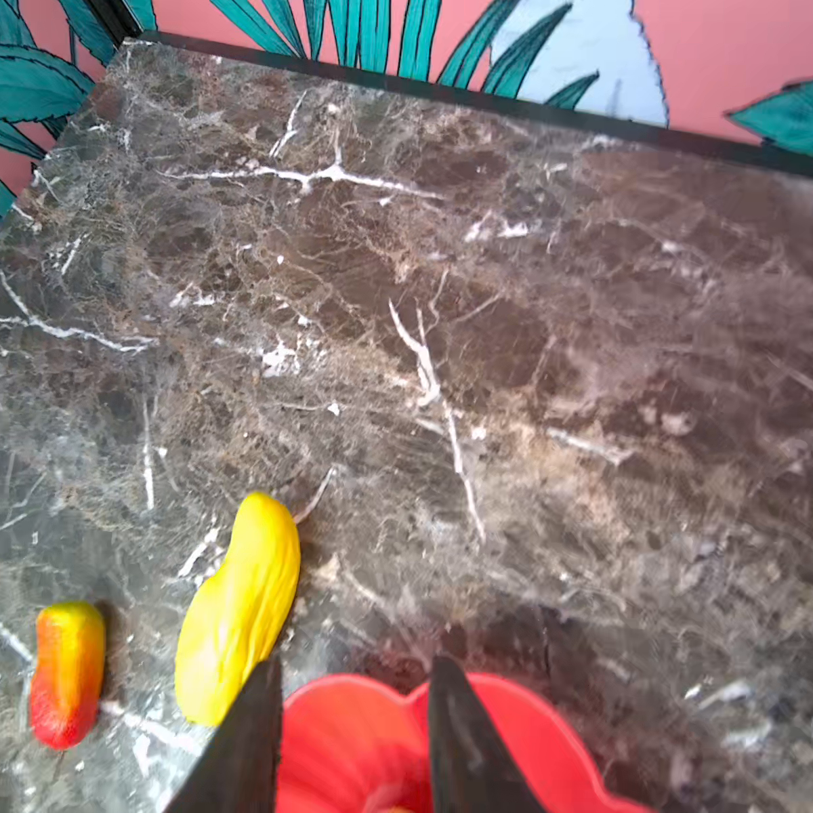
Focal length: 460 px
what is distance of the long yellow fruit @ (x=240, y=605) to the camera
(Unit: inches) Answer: ~10.5 in.
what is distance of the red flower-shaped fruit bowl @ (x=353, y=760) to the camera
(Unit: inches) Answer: ~9.8 in.
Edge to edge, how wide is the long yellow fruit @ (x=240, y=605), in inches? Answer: ~2.2 in.
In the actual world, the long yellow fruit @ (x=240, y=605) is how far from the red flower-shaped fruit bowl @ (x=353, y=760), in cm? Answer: ~9.9 cm.
